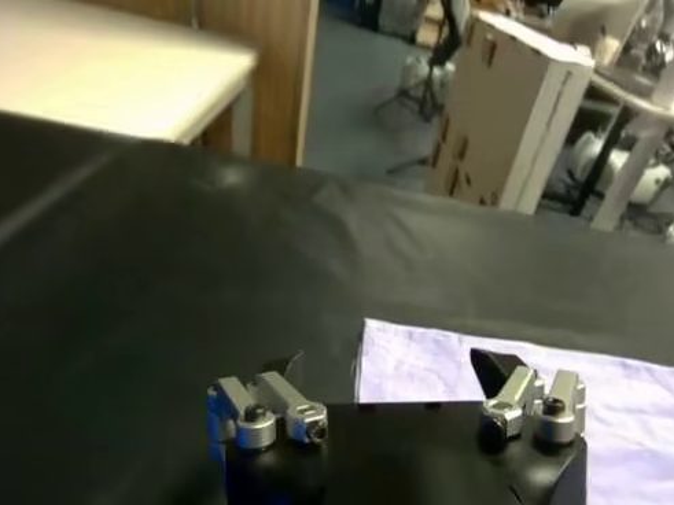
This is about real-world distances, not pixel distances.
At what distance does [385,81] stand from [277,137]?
3.09m

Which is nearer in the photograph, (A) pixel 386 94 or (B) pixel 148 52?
(B) pixel 148 52

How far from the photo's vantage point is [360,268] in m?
0.39

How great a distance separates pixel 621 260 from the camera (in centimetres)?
47.2

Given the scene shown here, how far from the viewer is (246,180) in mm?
483

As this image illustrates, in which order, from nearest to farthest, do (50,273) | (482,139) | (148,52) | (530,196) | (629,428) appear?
(629,428) → (50,273) → (148,52) → (530,196) → (482,139)

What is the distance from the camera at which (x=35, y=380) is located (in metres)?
0.27

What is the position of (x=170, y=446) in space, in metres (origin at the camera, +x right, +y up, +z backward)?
(-0.087, -0.103, -0.244)

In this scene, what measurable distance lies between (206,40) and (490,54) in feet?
2.71

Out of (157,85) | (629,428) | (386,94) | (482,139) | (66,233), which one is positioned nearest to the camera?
(629,428)

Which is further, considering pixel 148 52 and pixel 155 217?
pixel 148 52

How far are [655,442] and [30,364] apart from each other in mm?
393

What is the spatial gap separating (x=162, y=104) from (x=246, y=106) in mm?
422

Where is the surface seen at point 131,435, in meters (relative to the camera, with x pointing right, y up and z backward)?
(-0.109, -0.097, -0.246)

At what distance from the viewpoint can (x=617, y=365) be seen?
1.100ft

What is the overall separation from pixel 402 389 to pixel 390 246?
0.16 m

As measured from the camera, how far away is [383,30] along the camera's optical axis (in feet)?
17.78

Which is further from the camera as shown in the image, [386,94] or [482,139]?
[386,94]

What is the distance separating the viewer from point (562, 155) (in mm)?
3130

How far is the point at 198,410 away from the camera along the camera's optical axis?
0.865 ft

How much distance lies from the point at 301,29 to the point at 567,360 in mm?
797

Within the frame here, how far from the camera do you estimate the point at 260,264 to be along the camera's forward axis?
37.7 cm

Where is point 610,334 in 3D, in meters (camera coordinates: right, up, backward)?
(0.237, -0.071, -0.371)
